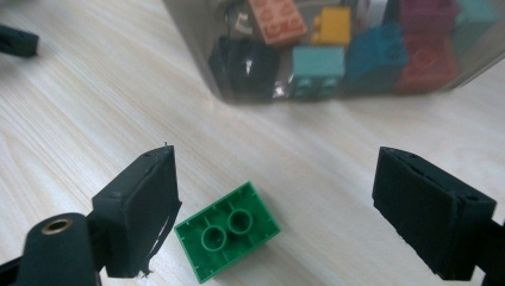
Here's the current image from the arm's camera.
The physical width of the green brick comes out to 1.2 in.
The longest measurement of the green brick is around 1.9 in.
